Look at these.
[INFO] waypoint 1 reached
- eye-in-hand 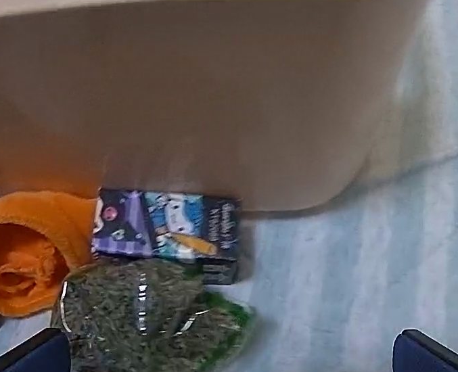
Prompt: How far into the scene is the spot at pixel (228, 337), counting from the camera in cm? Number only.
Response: 15.4

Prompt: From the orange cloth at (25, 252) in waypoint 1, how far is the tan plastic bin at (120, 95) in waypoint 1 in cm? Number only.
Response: 8.1

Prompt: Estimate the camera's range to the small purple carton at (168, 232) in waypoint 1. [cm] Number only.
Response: 16.8

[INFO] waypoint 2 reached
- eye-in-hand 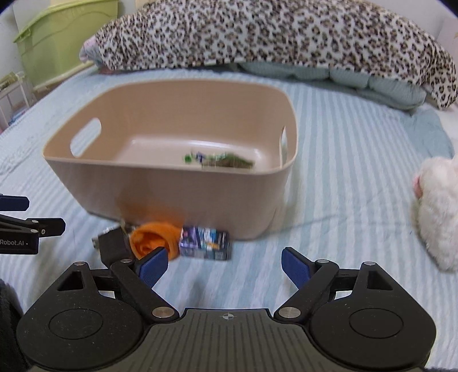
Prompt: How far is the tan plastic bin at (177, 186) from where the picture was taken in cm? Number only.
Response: 16.9

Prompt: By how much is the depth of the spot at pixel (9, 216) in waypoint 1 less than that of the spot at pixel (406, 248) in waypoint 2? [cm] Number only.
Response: 5.7

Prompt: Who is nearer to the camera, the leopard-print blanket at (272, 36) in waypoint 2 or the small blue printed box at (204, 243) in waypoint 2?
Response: small blue printed box

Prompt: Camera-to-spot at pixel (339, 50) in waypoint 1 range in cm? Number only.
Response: 11.4

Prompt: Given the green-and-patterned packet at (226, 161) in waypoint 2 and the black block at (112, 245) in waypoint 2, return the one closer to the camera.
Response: black block

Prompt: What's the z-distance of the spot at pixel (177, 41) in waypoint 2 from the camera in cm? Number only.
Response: 56.2

